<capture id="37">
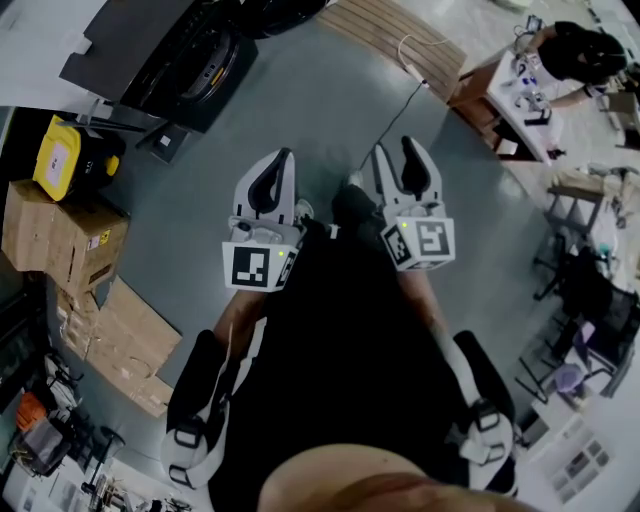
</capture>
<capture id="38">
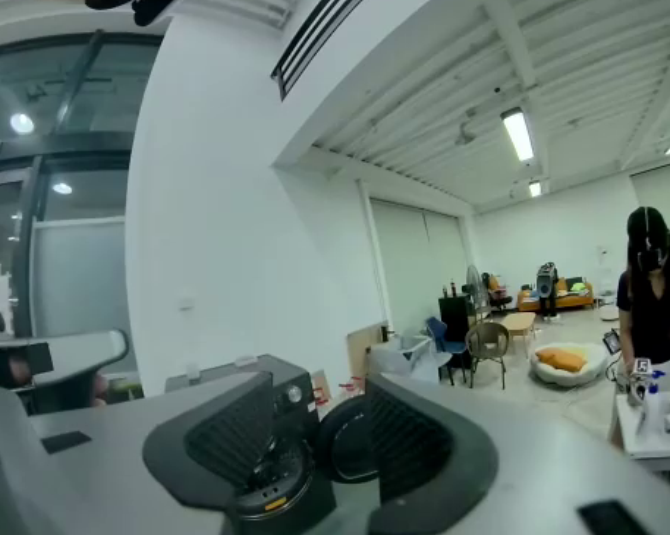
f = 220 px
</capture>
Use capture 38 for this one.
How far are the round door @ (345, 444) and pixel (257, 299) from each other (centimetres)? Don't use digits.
One hundred nine centimetres
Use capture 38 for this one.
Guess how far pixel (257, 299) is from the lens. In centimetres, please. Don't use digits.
One hundred fifty-three centimetres
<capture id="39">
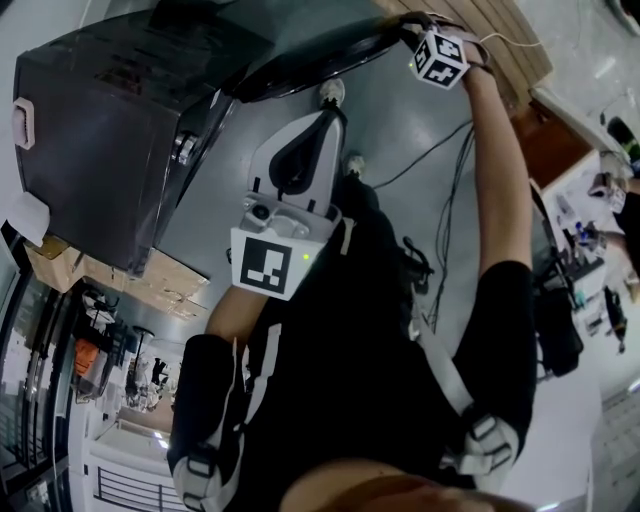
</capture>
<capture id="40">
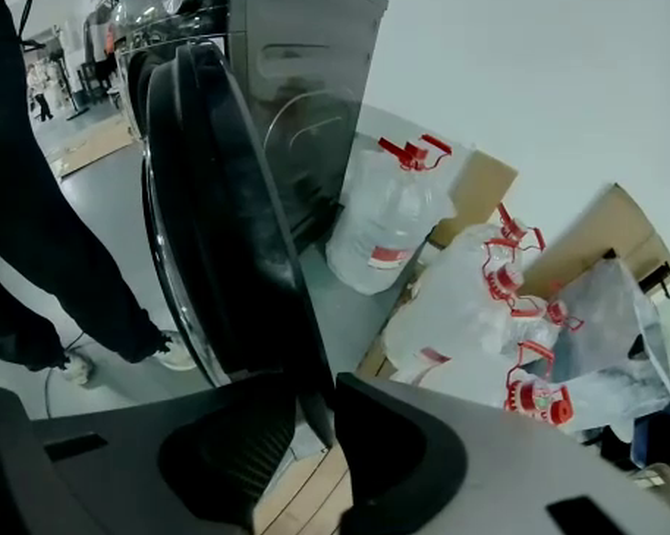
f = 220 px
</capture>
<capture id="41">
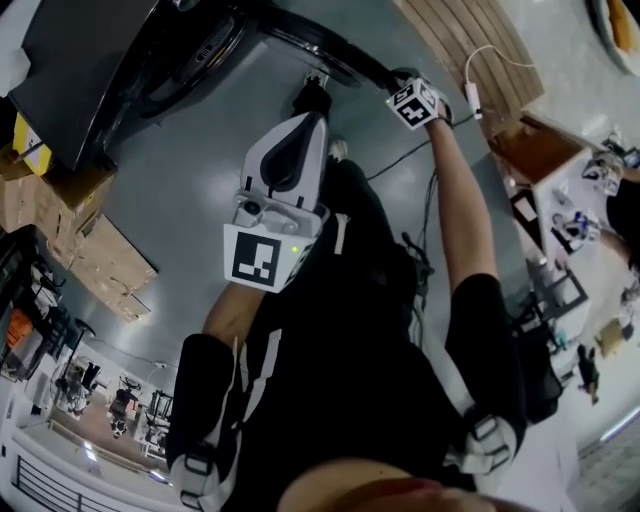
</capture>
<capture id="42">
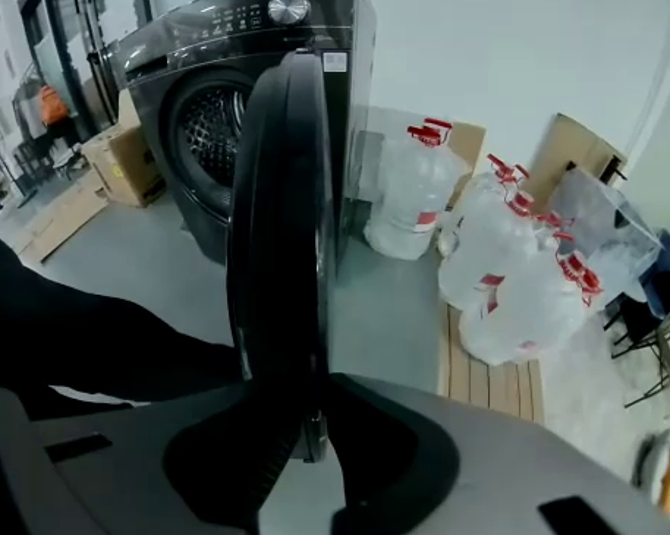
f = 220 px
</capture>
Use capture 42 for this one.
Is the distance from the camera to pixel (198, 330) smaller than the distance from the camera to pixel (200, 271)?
Yes
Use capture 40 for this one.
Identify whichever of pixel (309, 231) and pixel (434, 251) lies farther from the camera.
Pixel (434, 251)
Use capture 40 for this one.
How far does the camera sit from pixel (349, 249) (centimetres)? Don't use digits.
Seventy centimetres
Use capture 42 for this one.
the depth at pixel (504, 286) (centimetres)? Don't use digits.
Sixty-three centimetres
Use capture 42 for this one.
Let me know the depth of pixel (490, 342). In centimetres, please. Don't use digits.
Sixty-seven centimetres
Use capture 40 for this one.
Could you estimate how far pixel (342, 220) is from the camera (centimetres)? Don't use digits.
Seventy-one centimetres
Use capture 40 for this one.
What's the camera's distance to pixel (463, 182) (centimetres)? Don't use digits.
Eighty centimetres
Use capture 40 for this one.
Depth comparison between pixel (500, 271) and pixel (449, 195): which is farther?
Pixel (449, 195)
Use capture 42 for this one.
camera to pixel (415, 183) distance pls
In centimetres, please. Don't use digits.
Sixty-seven centimetres
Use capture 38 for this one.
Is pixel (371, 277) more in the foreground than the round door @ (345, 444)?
No
